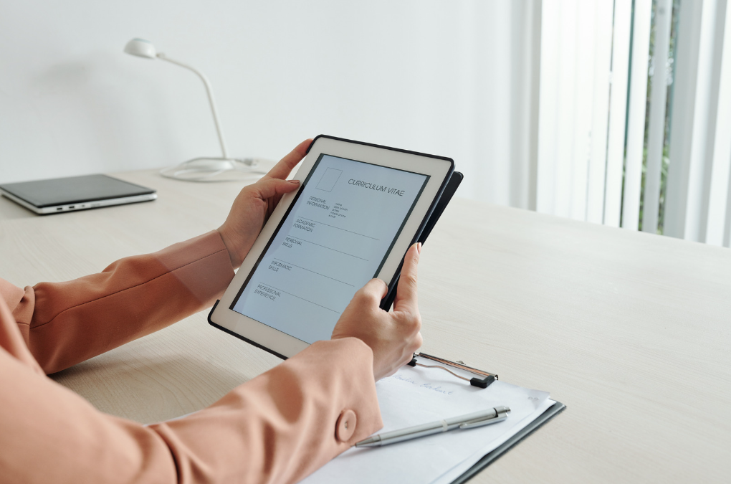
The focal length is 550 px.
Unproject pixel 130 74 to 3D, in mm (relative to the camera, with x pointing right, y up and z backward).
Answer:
(-715, 509, -1655)

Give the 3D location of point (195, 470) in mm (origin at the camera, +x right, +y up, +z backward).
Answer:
(-110, -147, -352)

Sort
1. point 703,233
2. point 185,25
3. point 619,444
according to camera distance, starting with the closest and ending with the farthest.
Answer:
1. point 619,444
2. point 185,25
3. point 703,233

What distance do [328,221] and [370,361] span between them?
19 centimetres

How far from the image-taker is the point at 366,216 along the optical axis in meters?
0.57

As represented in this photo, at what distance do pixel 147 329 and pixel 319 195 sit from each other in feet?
0.84

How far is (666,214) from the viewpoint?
7.41 ft

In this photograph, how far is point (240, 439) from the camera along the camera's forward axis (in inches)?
14.8

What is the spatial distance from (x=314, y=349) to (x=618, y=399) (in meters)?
0.28

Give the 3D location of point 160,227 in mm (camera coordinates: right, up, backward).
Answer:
(-417, 29, -1111)

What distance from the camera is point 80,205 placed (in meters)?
1.26

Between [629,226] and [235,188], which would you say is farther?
[629,226]

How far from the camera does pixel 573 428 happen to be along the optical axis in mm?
459

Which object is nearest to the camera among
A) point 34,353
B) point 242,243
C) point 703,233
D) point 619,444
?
point 619,444

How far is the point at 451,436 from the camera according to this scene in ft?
1.50

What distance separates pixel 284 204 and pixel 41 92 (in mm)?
1255

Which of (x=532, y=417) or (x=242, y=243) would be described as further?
(x=242, y=243)

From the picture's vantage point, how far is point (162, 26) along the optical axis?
168 centimetres

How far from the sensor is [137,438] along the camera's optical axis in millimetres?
348

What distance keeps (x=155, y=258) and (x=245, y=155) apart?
1.36 meters

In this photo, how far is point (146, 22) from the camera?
1.65 meters

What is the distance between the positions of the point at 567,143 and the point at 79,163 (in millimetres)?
2165
